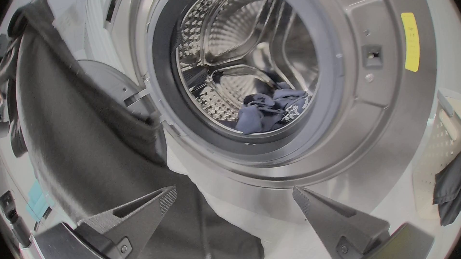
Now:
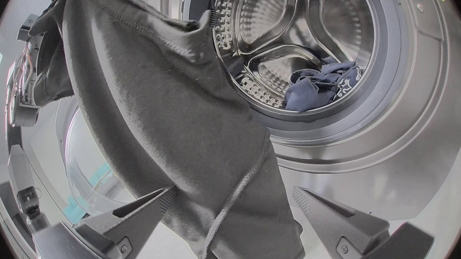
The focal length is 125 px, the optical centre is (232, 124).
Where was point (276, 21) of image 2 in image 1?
[243, 40]
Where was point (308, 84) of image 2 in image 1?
[255, 111]
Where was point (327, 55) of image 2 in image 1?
[282, 80]
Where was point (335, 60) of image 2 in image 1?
[288, 86]
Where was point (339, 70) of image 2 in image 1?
[290, 97]
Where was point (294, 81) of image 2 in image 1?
[246, 103]
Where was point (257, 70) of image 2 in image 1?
[219, 82]
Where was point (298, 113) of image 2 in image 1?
[244, 135]
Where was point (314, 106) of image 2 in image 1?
[258, 131]
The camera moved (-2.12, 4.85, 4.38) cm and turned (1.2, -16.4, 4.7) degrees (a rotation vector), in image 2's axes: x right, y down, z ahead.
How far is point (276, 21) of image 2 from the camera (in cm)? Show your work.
Match in image 1: (243, 40)
Lens distortion: too large to triangulate
Depth ≈ 31.7 cm
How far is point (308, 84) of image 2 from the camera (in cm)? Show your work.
Match in image 1: (255, 111)
Lens distortion: too large to triangulate
Depth ≈ 22.2 cm
